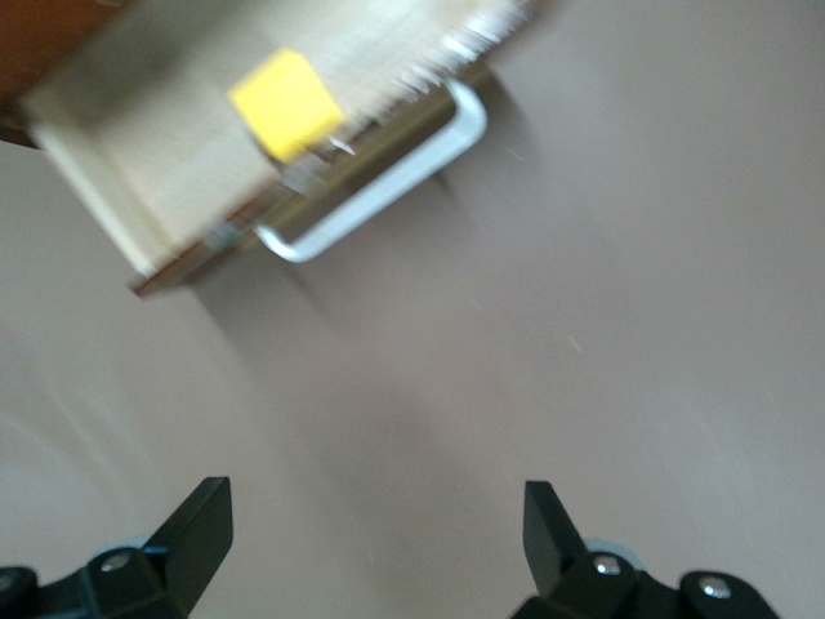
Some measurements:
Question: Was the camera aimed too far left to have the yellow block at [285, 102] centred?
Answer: no

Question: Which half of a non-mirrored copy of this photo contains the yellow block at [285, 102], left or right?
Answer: left

